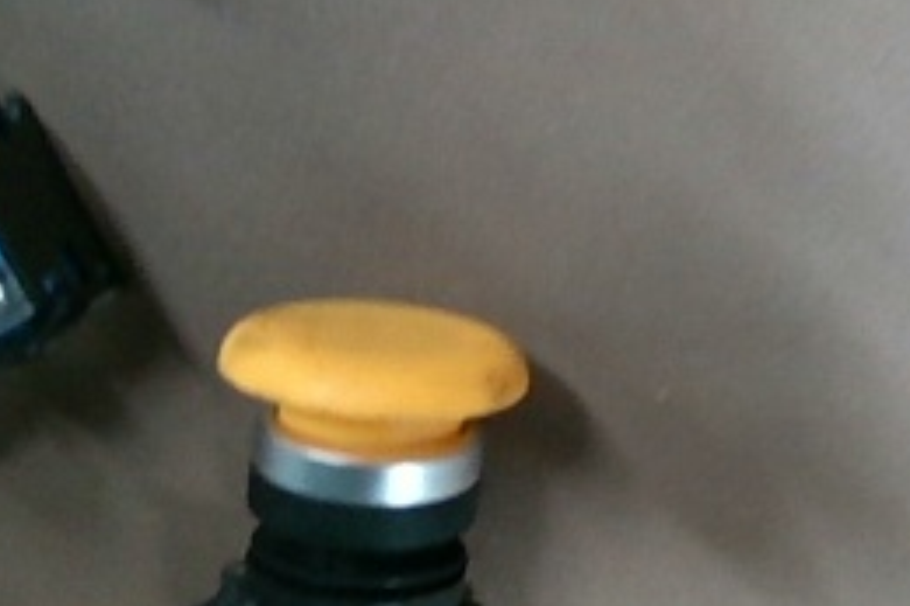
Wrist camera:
max dimension of the yellow cap at (x=372, y=380) ... 3.7 cm
the yellow cap at (x=372, y=380) depth ... 16.2 cm
